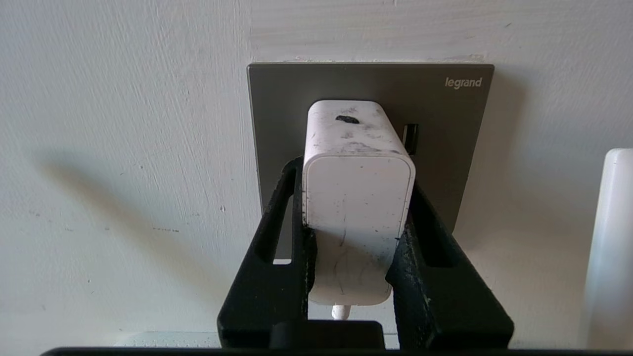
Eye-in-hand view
Prompt: Does the dark grey wall socket lie within pixel columns width / 2 to width?
Response: yes

Prompt: Which way should the camera turn, left or right, for the dark grey wall socket to still be visible after whatever is at the centre of the current view has left the frame?
Response: right

